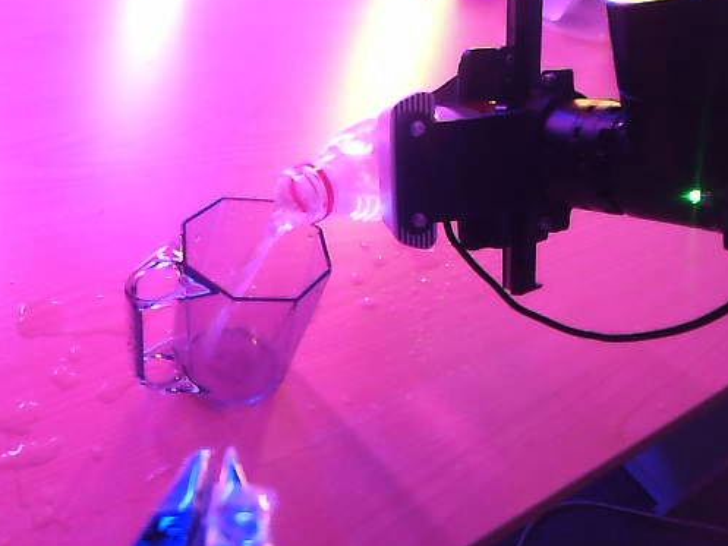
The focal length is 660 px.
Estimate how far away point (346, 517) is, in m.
0.353
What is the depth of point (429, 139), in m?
0.323
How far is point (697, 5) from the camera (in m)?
0.249
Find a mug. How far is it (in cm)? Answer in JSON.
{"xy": [224, 299], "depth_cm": 31.8}
